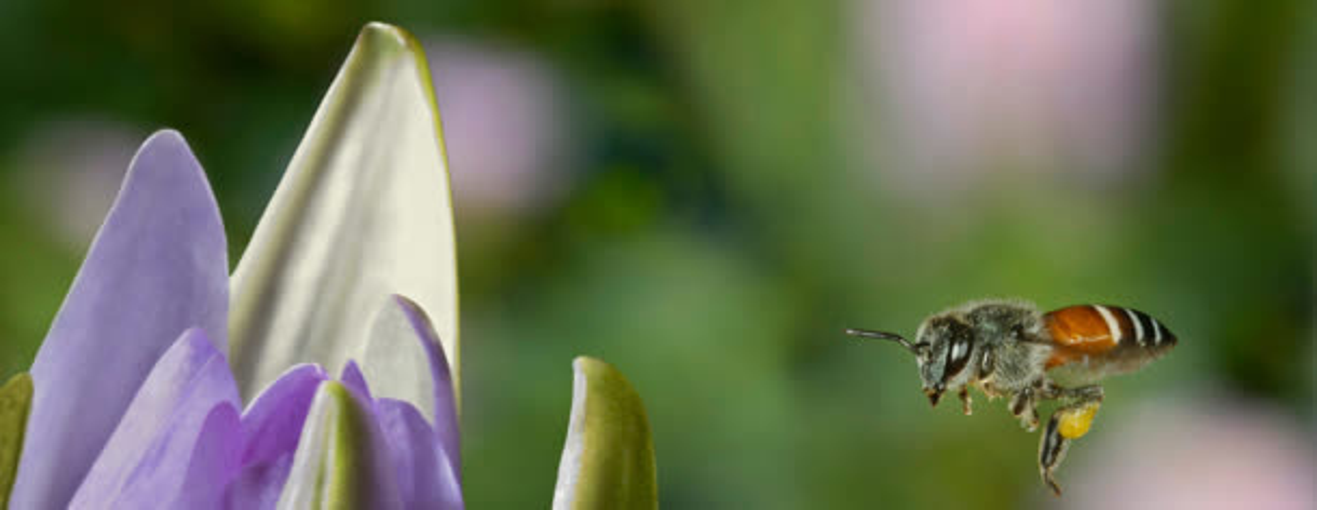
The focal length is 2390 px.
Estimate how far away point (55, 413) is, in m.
0.062
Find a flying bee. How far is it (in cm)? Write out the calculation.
Location: (1033, 361)
Endpoints: (847, 331), (1158, 357)
Span in pixels = √((1158 - 847)² + (357 - 331)²) = 312 px
True span ≈ 1.1 cm
Distance from the camera = focal length · true span / span in pixels = 2390 · 1.1 / 312 = 8.4 cm
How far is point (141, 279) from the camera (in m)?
0.064
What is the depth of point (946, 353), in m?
0.080
